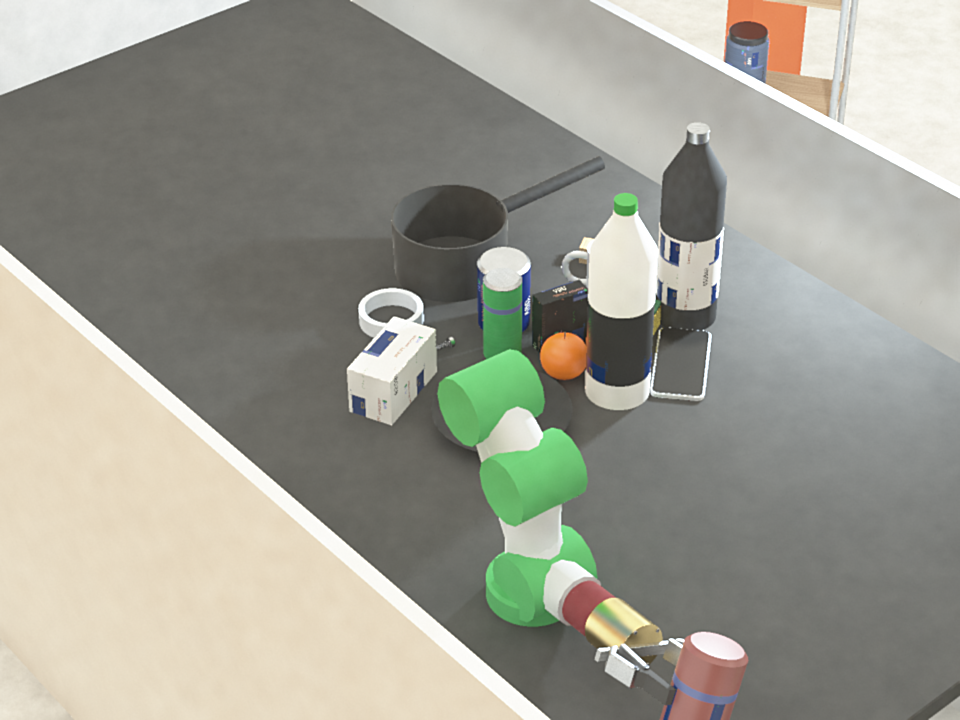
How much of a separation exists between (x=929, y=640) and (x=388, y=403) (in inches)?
30.27

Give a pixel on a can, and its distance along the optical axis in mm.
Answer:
[502, 311], 2782 mm

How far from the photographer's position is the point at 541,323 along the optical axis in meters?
2.827

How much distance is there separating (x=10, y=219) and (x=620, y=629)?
4.332 ft

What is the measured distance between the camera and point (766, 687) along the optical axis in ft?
7.763

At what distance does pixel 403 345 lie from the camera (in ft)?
9.050

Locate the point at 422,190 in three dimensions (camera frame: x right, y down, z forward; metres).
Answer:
(-0.085, -0.251, 3.025)

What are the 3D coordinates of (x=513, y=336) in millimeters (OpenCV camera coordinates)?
(46, -32, 2814)

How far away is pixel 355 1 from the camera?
12.698 ft

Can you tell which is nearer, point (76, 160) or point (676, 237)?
point (676, 237)

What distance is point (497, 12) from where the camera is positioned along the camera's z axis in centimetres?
353.1

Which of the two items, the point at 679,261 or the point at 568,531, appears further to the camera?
the point at 679,261

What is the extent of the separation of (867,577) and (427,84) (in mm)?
1318

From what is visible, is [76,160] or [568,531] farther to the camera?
[76,160]

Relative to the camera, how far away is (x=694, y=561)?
2.532 metres

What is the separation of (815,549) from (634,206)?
1.600 ft

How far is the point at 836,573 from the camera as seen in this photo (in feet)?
8.248

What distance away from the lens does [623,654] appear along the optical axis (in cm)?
226.8
